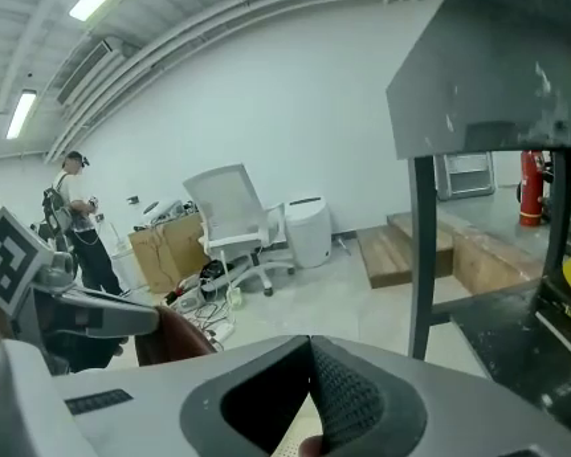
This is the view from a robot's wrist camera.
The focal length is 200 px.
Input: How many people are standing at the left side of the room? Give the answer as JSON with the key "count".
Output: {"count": 1}
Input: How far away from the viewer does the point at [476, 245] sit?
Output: 0.69 meters or so.
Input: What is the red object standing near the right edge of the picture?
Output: It is a fire extinguisher.
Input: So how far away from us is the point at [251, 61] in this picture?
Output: Depth: 1.77 meters.
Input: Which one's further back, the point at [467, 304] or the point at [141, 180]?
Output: It's the point at [141, 180].
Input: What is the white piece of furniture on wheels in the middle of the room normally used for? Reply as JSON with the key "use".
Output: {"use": "sitting on"}
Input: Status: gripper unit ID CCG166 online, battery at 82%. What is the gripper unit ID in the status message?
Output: The unit ID is CCG166.
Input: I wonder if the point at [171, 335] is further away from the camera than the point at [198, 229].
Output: No
